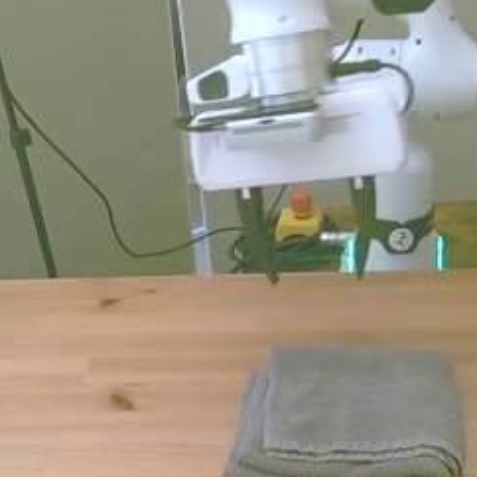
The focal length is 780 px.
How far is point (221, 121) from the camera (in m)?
0.70
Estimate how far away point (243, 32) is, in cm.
64.4
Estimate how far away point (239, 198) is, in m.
0.74
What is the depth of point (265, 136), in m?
0.70
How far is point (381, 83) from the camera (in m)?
0.66
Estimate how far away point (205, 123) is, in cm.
70.9
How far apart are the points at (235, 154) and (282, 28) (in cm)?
12.3
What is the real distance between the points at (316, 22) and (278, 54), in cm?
4.4
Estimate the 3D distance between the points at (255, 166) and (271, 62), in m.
0.10
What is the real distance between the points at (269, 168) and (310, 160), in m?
0.04
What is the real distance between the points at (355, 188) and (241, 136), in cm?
11.4
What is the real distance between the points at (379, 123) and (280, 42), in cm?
10.5
